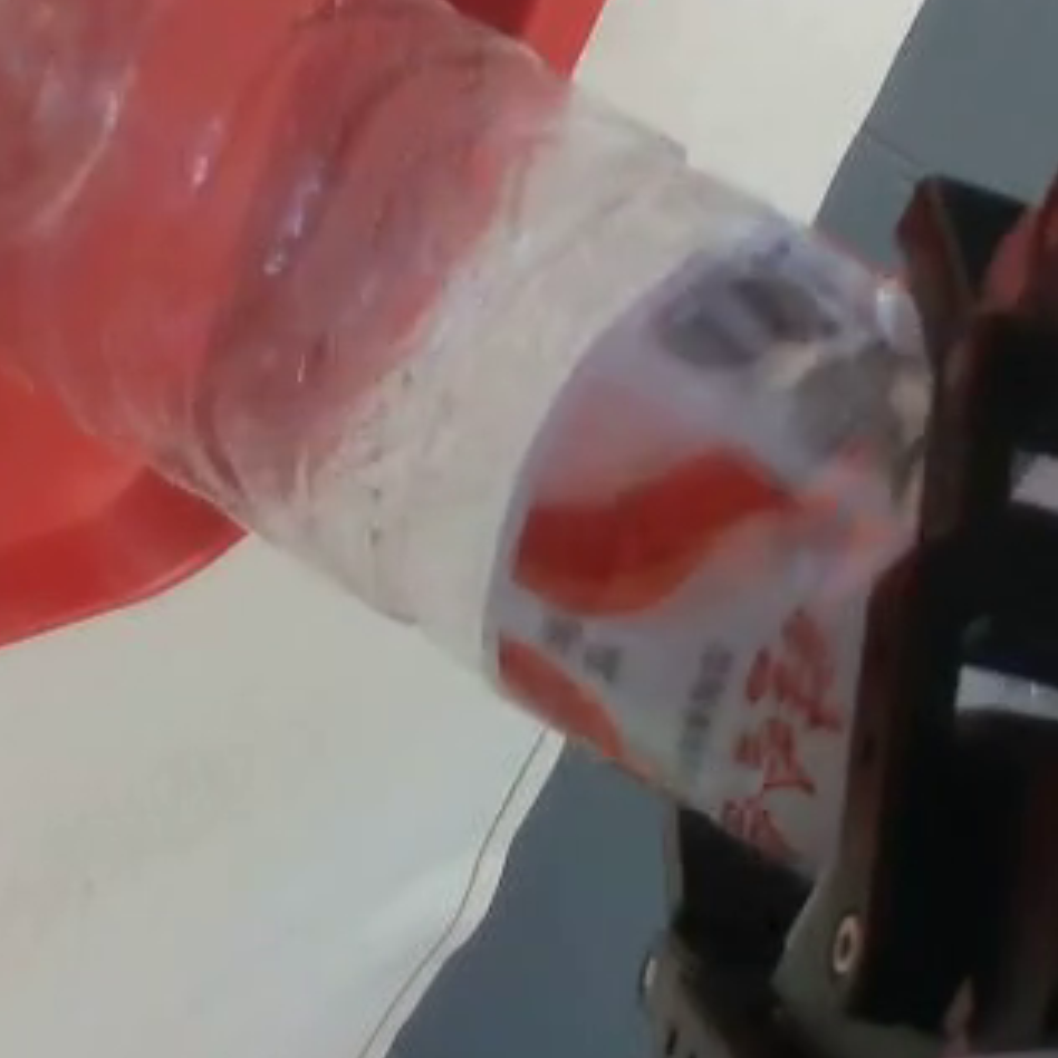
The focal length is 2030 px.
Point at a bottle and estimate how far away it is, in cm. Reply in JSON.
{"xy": [292, 222], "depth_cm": 25.0}
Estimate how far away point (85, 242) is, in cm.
26.2
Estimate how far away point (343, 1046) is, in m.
0.681
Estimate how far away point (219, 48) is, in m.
0.256
